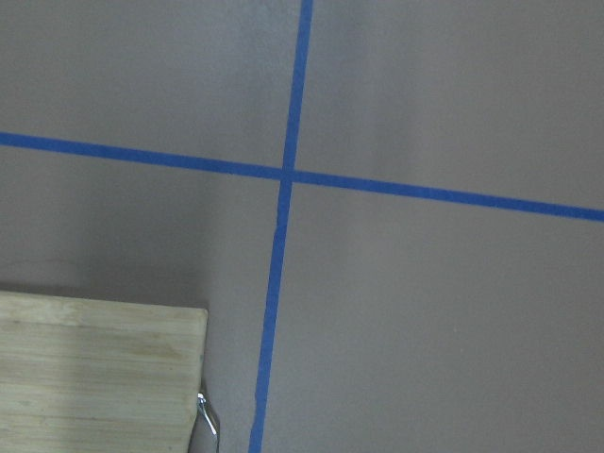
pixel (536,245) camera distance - 37.8 centimetres.
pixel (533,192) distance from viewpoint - 38.0 centimetres.
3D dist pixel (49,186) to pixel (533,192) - 40.3 centimetres.
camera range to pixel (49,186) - 34.5 centimetres.
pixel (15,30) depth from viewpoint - 34.8 centimetres.
